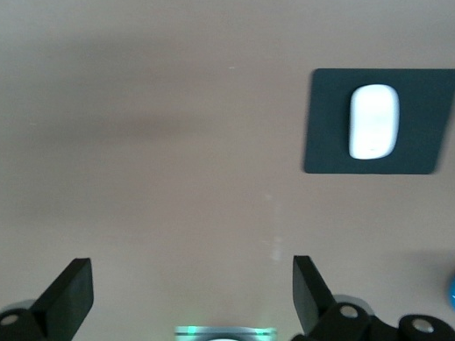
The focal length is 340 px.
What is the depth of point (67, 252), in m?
0.601
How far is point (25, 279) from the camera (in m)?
0.633
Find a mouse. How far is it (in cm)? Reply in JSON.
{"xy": [375, 106], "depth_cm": 46.4}
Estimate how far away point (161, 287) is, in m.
0.627
